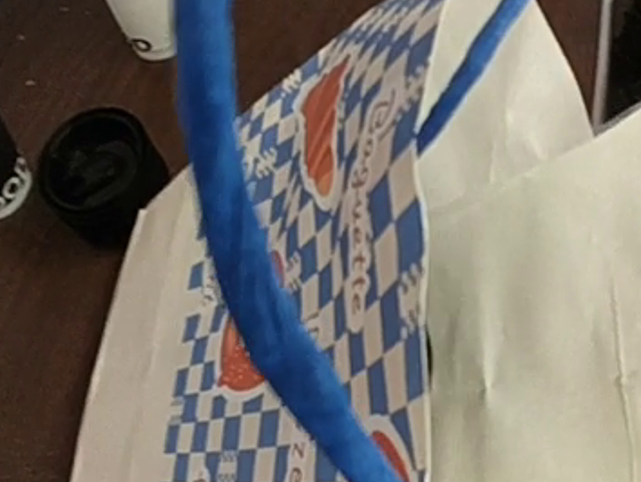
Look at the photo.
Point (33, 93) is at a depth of 567 mm.
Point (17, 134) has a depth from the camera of 541 mm.
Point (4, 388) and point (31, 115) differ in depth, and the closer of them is point (4, 388).
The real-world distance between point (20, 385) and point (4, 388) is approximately 15 mm.
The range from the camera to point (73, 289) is 454 mm.
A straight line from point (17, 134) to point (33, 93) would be 53 mm long.
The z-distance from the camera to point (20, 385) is 419 mm.
